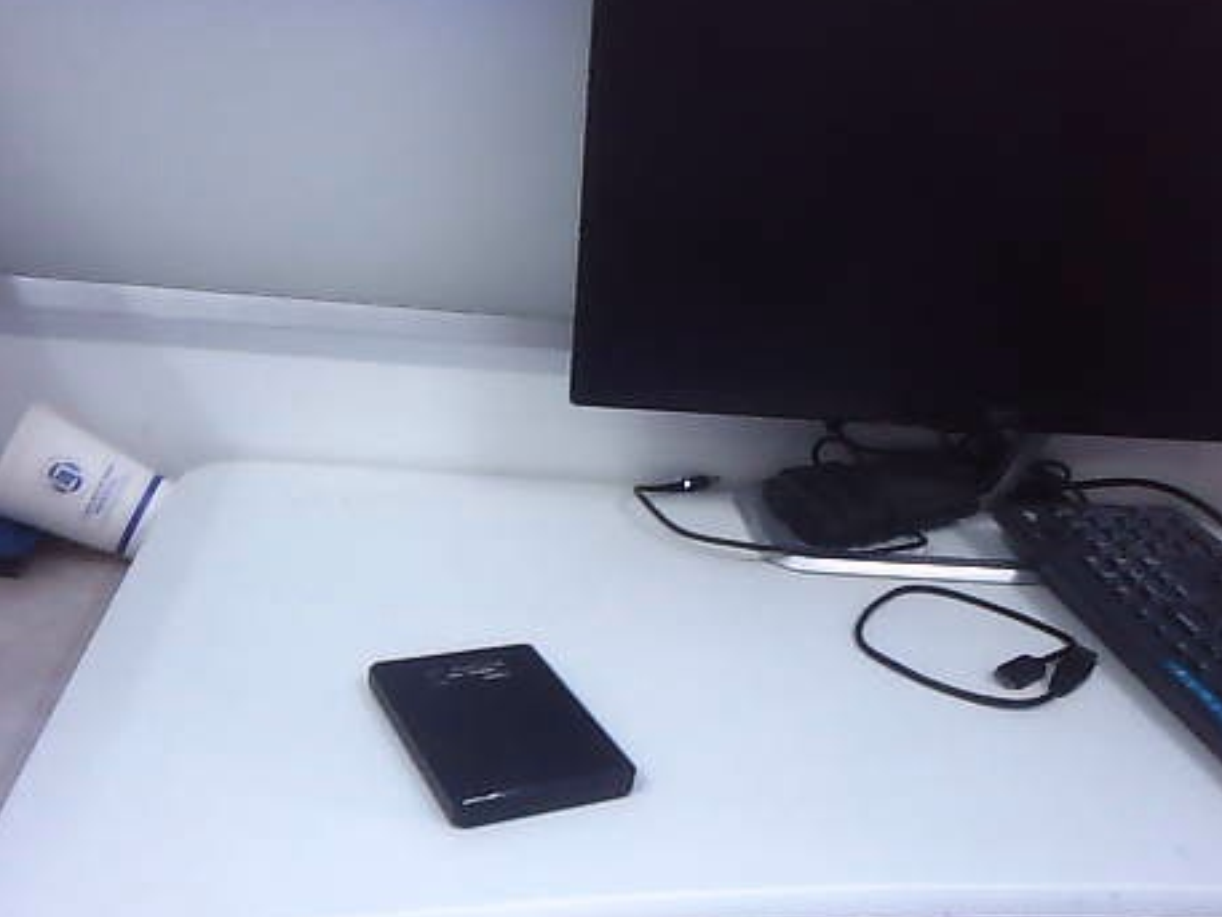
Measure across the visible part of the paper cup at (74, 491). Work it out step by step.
Real size ≈ 6.6 cm
Opposite edges: (58, 535), (95, 435)
Size in pixels = √((95 − 58)² + (535 − 435)²) = 107 px
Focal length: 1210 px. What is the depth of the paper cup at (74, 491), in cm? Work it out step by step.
Distance = focal length × real size / size in pixels = 1210 × 6.6 / 107 = 74.6 cm
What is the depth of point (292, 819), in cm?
47.0
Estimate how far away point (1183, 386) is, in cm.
77.2
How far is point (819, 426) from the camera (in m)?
0.84
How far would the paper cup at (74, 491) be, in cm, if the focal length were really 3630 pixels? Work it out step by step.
Distance = focal length × real size / size in pixels = 3630 × 6.6 / 107 = 223.9 cm
